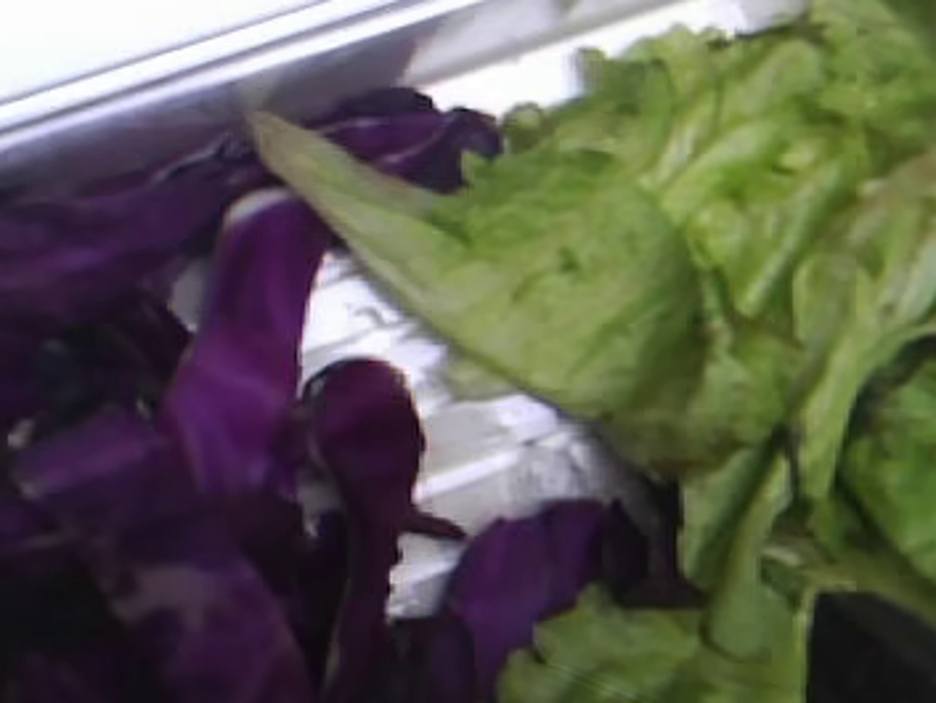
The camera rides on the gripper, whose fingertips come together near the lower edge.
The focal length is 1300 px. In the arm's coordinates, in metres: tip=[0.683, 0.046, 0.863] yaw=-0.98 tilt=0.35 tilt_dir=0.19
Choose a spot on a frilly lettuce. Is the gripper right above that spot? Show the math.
Frilly lettuce: at (828, 370)
Going straight down, the gripper lands at: (303, 590)
Error right in the image: about 0.064 m
Error up in the image: about 0.028 m
Image right, in the arm's axes = (cos(yaw), sin(yaw)) = (cos(-0.98), sin(-0.98)) = (0.557, -0.830)
Image up, in the arm's axes = (-sin(yaw), cos(yaw)) = (0.830, 0.557)
Move = error right * image right + error up * image up = 0.064 * (0.557, -0.830) + 0.028 * (0.830, 0.557) = (0.059, -0.038) m
New position = tip + move = (0.683, 0.046) + (0.059, -0.038) = (0.742, 0.008) m
Length of the move = sqrt(0.059^2 + (-0.038)^2) = 0.070 m
Lined up (within 0.02 m)? 0.070 >= 0.02, so no
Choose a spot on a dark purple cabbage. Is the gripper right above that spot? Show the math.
Dark purple cabbage: at (163, 688)
Going straight down, the gripper lands at: (303, 590)
Error right in the image: about -0.018 m
Error up in the image: about -0.009 m
Image right, in the arm's axes = (cos(yaw), sin(yaw)) = (cos(-0.98), sin(-0.98)) = (0.557, -0.830)
Image up, in the arm's axes = (-sin(yaw), cos(yaw)) = (0.830, 0.557)
Move = error right * image right + error up * image up = -0.018 * (0.557, -0.830) + (-0.009) * (0.830, 0.557) = (-0.017, 0.010) m
New position = tip + move = (0.683, 0.046) + (-0.017, 0.010) = (0.666, 0.056) m
Length of the move = sqrt((-0.017)^2 + 0.010^2) = 0.01972 m
Lined up (within 0.02 m)? 0.01972 < 0.02, so yes
